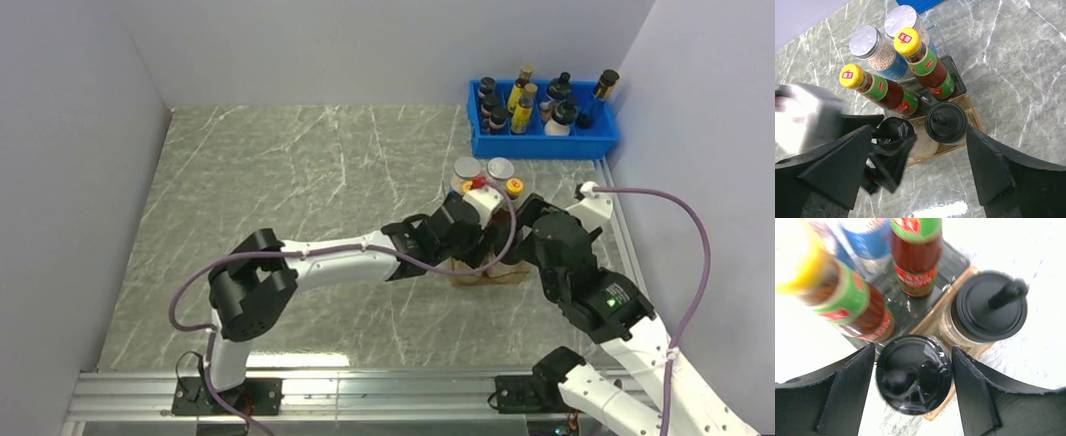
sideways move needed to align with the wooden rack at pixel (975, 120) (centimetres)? 10.4 cm to the right
